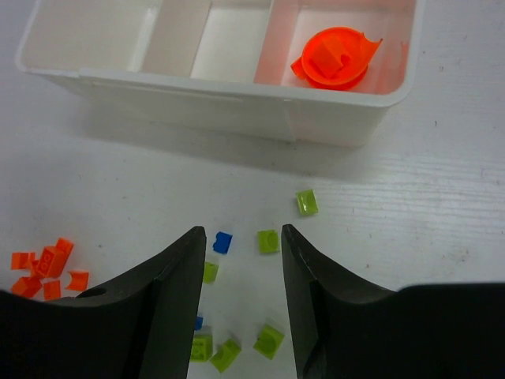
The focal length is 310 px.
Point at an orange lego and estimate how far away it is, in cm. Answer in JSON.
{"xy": [335, 58], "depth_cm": 21.3}
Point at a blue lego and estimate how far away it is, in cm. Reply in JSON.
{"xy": [223, 238], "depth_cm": 24.6}
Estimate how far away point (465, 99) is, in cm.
22.7
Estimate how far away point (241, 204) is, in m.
0.255
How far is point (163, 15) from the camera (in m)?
0.231
